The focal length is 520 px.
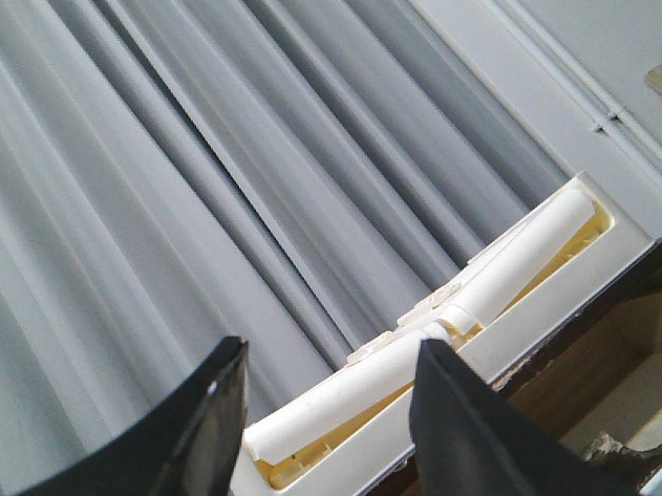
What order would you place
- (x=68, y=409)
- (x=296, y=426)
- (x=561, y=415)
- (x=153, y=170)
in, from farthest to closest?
(x=153, y=170) → (x=68, y=409) → (x=561, y=415) → (x=296, y=426)

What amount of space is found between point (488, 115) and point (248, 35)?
52.3cm

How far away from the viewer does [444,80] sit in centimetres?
109.6

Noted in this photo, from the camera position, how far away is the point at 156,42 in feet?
3.275

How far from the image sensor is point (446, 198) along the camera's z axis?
103.3 centimetres

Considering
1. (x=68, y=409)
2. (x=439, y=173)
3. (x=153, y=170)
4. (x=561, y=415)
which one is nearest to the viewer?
(x=561, y=415)

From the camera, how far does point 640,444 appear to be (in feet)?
1.106

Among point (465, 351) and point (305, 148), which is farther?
point (305, 148)

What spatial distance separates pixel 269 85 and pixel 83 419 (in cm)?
66.8

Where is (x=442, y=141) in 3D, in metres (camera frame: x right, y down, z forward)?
(0.227, -0.218, 1.046)

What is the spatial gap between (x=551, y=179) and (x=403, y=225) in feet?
1.134

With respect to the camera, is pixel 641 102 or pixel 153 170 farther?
pixel 641 102

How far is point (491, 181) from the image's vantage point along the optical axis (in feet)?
3.379

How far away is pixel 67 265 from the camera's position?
0.906 m

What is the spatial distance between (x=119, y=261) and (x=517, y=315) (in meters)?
0.715

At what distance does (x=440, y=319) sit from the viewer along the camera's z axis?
14.21 inches

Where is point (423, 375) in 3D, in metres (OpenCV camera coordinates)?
(0.019, 0.026, 0.106)

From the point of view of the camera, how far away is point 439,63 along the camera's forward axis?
1099mm

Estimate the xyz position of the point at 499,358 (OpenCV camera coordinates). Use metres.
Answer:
(0.110, 0.071, 0.341)

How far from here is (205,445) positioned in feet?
0.275

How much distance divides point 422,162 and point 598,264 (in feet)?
2.325

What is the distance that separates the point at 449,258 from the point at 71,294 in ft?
2.181

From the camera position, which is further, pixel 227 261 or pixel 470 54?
pixel 470 54
